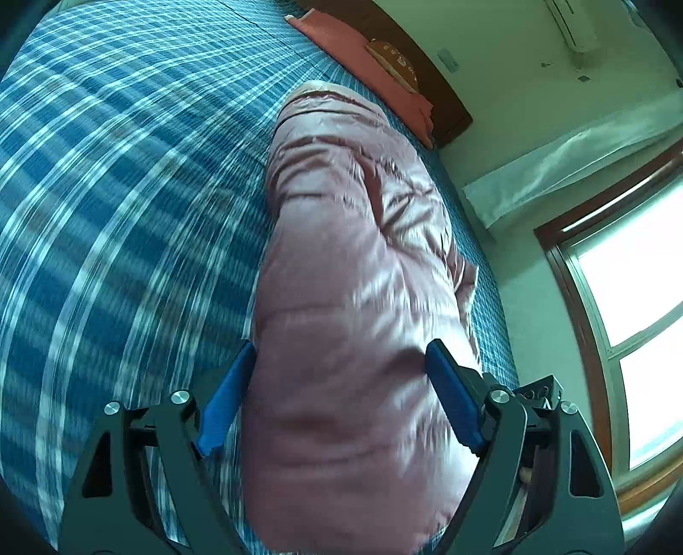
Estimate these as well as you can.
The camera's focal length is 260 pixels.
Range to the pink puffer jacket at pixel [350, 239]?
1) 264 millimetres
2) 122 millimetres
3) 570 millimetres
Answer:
2) 122 millimetres
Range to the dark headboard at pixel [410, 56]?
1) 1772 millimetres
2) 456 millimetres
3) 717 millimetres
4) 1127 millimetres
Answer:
4) 1127 millimetres
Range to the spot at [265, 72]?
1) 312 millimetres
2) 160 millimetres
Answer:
1) 312 millimetres
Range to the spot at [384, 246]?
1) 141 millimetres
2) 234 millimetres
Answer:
1) 141 millimetres
